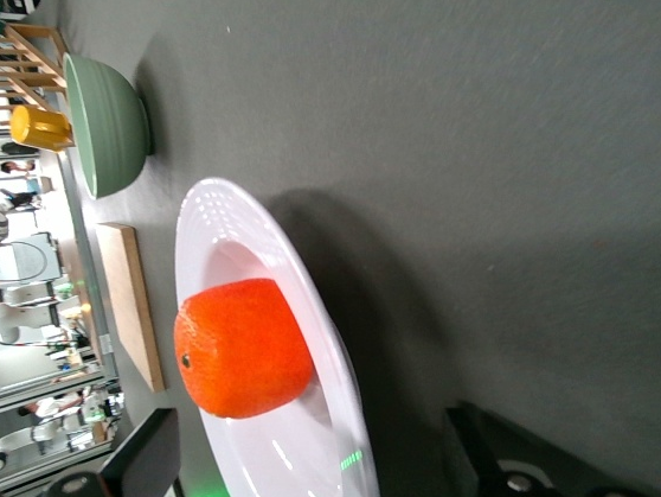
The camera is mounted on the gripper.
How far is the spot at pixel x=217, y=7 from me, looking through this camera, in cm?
The spot at pixel x=217, y=7 sits about 26.1 cm away.
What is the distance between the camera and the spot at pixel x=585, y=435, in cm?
Depth: 11.7 cm.
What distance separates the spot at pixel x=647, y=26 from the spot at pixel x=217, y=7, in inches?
Roughly 9.1 in in a straight line.
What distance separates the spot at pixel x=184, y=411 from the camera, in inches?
Approximately 22.8 in.
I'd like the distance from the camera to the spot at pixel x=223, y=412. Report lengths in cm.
The spot at pixel x=223, y=412 sits about 20.5 cm away.
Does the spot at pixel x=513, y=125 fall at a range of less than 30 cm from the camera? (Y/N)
Y
